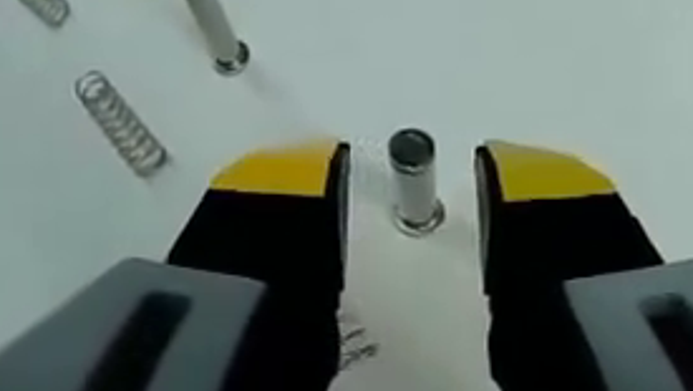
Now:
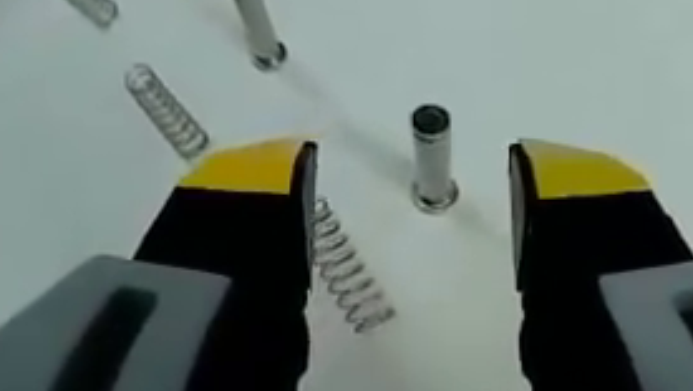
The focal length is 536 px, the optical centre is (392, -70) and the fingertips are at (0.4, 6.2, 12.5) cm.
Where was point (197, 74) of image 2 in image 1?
[153, 80]
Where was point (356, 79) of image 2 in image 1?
[323, 81]
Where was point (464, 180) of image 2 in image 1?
[446, 195]
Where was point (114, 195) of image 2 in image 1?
[70, 218]
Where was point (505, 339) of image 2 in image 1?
[474, 342]
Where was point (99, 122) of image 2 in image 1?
[52, 134]
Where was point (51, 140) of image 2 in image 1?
[3, 156]
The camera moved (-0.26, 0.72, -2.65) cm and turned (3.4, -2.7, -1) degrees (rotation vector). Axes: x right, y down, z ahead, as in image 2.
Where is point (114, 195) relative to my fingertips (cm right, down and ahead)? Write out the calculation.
Same point in image 1: (70, 218)
Lens distortion: too large to triangulate
Estimated depth ~ 18.4 cm
Right of the camera ~ -11.7 cm
Down from the camera ~ 11.2 cm
Offset = (right, down, depth) - fingertips = (-11.7, 11.2, 18.4) - (0.4, 6.2, 12.5) = (-12.1, 5.0, 5.9) cm
Is that point where the fingertips would close? no
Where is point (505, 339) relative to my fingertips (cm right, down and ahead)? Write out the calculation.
Same point in image 1: (474, 342)
Lens distortion: too large to triangulate
Estimated depth ~ 13.6 cm
Right of the camera ~ 3.7 cm
Down from the camera ~ 13.6 cm
Offset = (right, down, depth) - fingertips = (3.7, 13.6, 13.6) - (0.4, 6.2, 12.5) = (3.3, 7.4, 1.1) cm
Is that point where the fingertips would close? no
